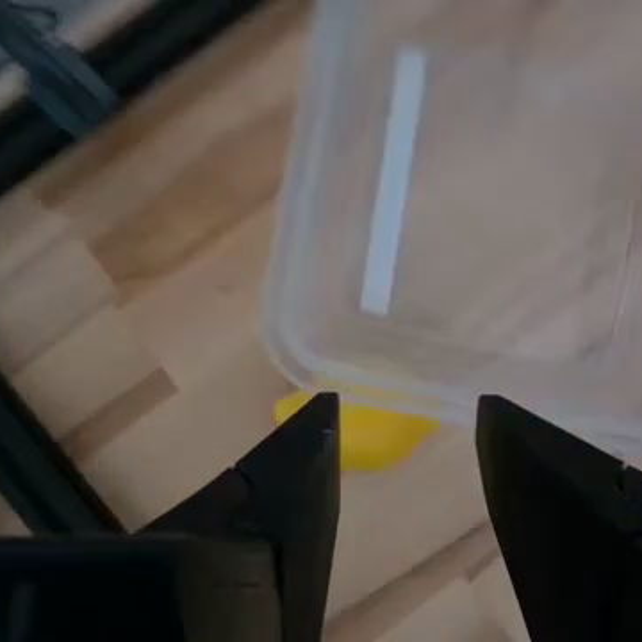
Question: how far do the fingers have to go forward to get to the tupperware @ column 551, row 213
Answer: Roughly 15.6 centimetres.

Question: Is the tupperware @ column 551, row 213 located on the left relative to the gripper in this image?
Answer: No.

